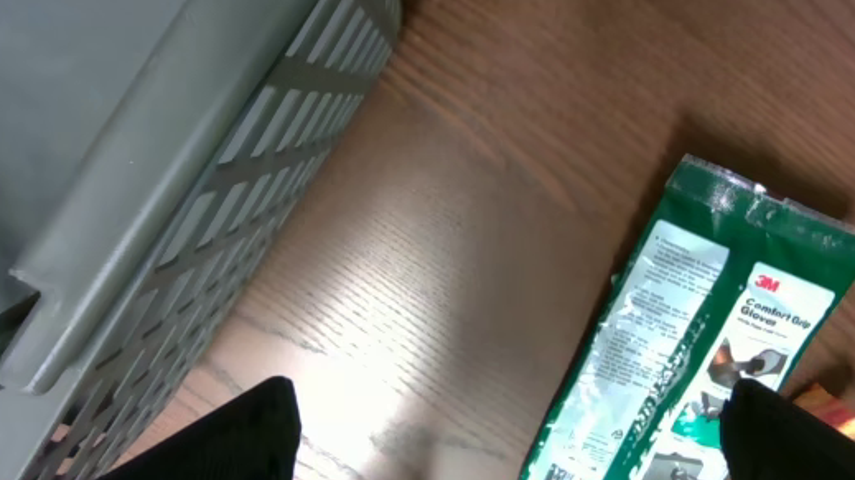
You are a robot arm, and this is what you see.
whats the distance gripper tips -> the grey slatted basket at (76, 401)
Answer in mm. 159 mm away.
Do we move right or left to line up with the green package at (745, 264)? The green package at (745, 264)? right.
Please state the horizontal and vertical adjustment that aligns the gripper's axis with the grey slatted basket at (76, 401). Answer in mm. You'd move 138 mm to the left and 55 mm down.
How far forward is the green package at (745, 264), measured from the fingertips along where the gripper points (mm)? That'd be 224 mm.
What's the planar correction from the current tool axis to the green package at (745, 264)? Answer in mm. In the gripper frame, pointing the fingers straight at the green package at (745, 264) calls for a shift of 153 mm to the right and 105 mm down.
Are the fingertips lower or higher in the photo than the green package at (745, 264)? In the photo, the fingertips appear lower than the green package at (745, 264).
